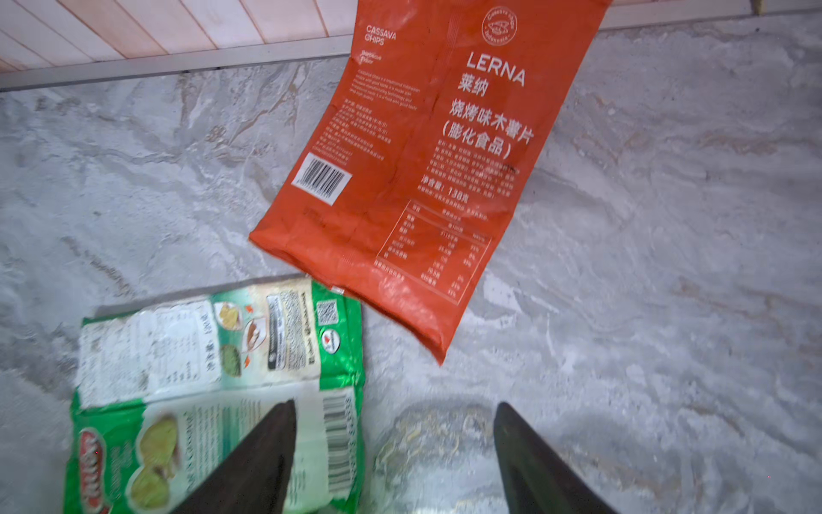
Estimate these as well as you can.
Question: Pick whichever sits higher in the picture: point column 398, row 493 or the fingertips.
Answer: The fingertips.

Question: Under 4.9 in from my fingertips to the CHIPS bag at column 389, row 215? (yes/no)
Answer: No.

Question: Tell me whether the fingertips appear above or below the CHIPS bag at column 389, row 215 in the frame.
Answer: Below.

